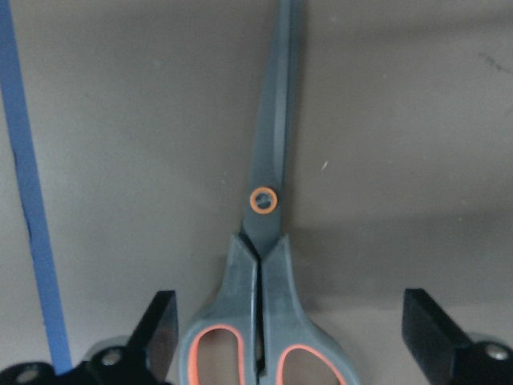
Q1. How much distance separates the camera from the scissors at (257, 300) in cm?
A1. 15.8 centimetres

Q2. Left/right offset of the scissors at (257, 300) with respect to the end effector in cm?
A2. Left: 1.3 centimetres

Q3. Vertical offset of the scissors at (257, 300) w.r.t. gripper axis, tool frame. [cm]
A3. Up: 1.2 centimetres

